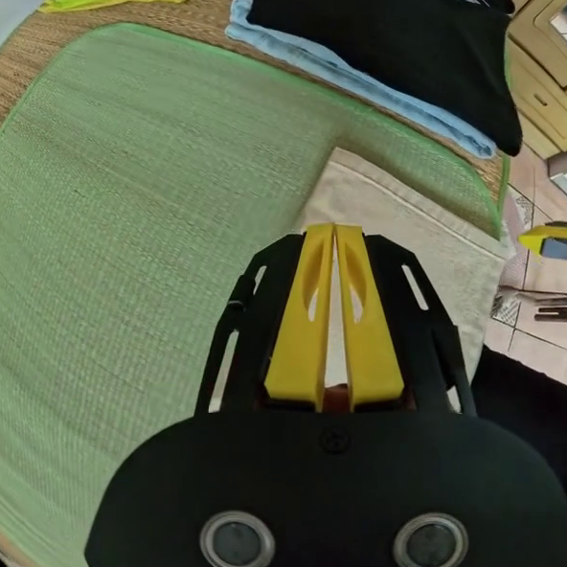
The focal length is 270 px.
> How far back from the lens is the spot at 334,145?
0.295 m
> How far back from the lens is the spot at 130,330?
0.284 m
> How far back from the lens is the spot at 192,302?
0.287 m
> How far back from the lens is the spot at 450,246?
0.297 m
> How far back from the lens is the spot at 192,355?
0.287 m
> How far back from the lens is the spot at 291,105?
0.293 m
